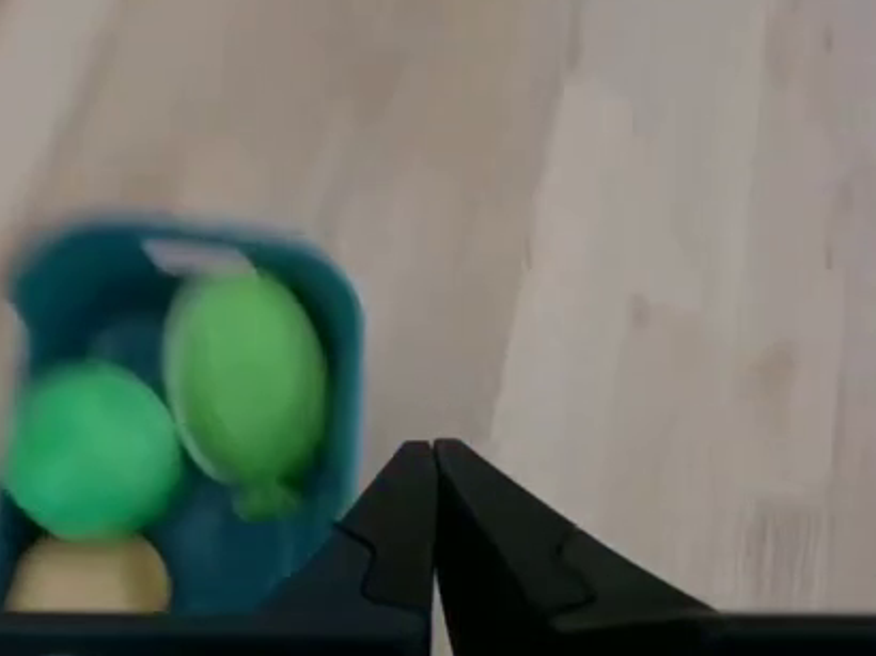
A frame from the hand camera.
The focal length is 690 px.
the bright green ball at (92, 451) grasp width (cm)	4.7
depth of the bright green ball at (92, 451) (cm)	18.9
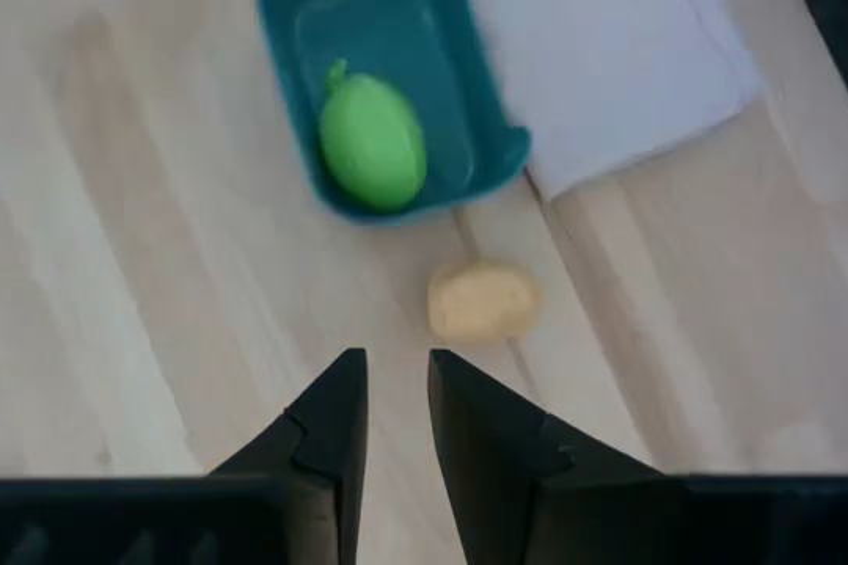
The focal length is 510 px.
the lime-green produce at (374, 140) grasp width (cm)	6.6
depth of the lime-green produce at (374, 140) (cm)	24.8
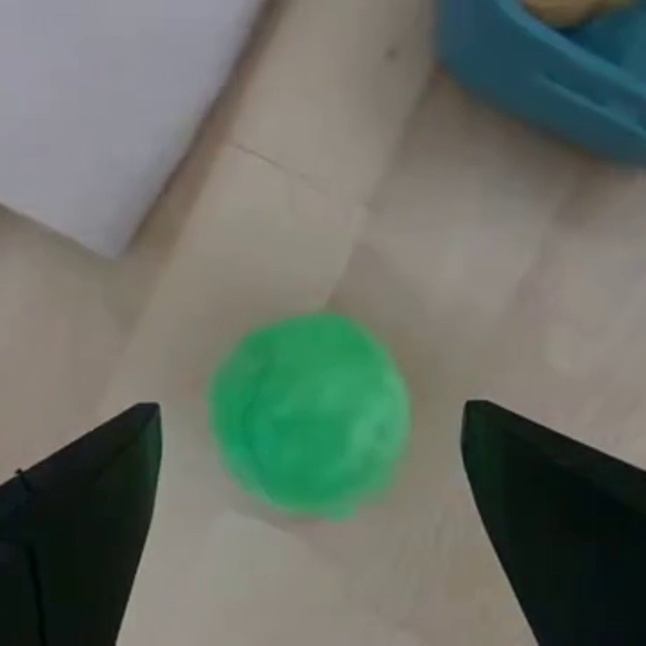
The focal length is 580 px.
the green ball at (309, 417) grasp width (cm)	4.5
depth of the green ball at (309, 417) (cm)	11.9
